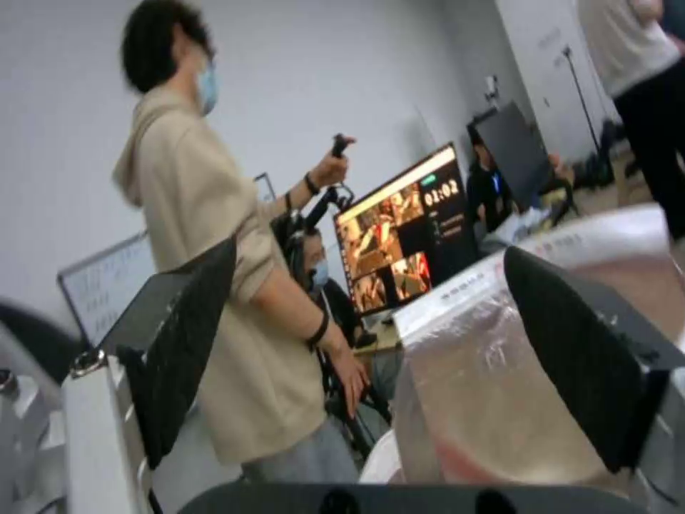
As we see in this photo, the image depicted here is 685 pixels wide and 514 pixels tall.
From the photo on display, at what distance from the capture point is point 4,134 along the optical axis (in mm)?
2106

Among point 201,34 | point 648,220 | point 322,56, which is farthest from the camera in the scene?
point 322,56

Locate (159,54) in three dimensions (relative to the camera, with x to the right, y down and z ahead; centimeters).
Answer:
(-49.8, -40.9, 92.8)

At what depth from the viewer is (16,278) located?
79.01 inches

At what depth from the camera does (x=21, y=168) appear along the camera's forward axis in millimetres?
2116

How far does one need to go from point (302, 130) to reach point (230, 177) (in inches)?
117.59

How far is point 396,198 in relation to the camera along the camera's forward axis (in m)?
1.39

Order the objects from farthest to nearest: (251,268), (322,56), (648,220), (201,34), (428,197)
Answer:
(322,56) → (428,197) → (201,34) → (251,268) → (648,220)

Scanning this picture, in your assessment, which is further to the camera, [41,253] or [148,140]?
[41,253]

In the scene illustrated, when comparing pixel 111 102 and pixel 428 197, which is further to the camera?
pixel 111 102

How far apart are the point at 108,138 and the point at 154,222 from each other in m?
2.14

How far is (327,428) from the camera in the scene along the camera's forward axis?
0.93 m

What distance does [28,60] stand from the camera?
2.24 metres

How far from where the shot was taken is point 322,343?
2.947 feet

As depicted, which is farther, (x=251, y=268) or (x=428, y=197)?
(x=428, y=197)

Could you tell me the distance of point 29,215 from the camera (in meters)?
2.10

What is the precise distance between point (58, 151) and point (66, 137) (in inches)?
3.53

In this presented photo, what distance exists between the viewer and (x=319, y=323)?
877 millimetres

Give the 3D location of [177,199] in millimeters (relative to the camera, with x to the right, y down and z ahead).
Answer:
(-352, -91, 729)

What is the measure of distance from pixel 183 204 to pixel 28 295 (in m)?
2.02

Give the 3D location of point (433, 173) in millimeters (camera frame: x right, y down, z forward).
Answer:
(322, -226, 1251)

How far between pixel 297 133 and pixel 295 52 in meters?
0.72

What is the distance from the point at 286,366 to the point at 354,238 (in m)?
0.83
